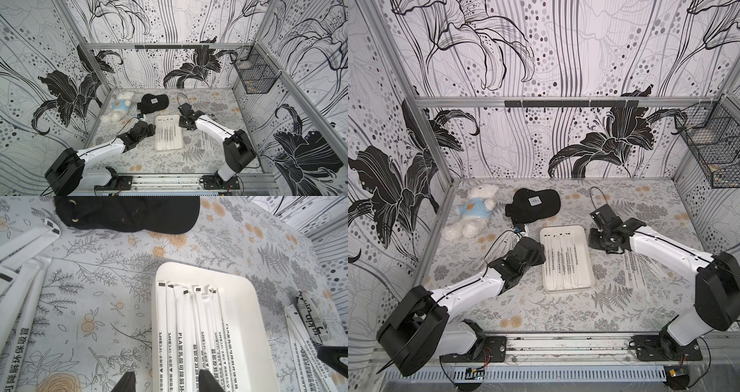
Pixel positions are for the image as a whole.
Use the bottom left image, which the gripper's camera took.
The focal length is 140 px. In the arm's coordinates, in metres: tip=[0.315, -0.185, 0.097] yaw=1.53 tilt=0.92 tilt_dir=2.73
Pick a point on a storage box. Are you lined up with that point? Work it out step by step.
Storage box: at (244, 305)
Going straight down, the gripper lands at: (134, 366)
Offset right in the picture ≈ 0.186 m
Offset up in the picture ≈ 0.089 m
Picture right, in the arm's axes = (cos(yaw), sin(yaw)) = (cos(1.53), sin(1.53)) = (0.041, 0.999)
Picture up, in the arm's axes = (-sin(yaw), cos(yaw)) = (-0.999, 0.041)
Move = offset right * picture right + offset up * picture up = 0.186 * (0.041, 0.999) + 0.089 * (-0.999, 0.041) = (-0.081, 0.189) m
New position = tip + move = (0.315, -0.185) + (-0.081, 0.189) = (0.234, 0.004) m
Length of the move = sqrt((-0.081)^2 + 0.189^2) = 0.206 m
Lined up (within 0.02 m)? 0.206 >= 0.02, so no
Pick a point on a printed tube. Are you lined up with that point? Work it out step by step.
Printed tube: at (311, 318)
Going straight down, the gripper lands at: (134, 366)
Offset right in the picture ≈ 0.410 m
Offset up in the picture ≈ 0.086 m
Picture right, in the arm's axes = (cos(yaw), sin(yaw)) = (cos(1.53), sin(1.53)) = (0.041, 0.999)
Picture up, in the arm's axes = (-sin(yaw), cos(yaw)) = (-0.999, 0.041)
Move = offset right * picture right + offset up * picture up = 0.410 * (0.041, 0.999) + 0.086 * (-0.999, 0.041) = (-0.069, 0.413) m
New position = tip + move = (0.315, -0.185) + (-0.069, 0.413) = (0.246, 0.228) m
Length of the move = sqrt((-0.069)^2 + 0.413^2) = 0.419 m
Lined up (within 0.02 m)? 0.419 >= 0.02, so no
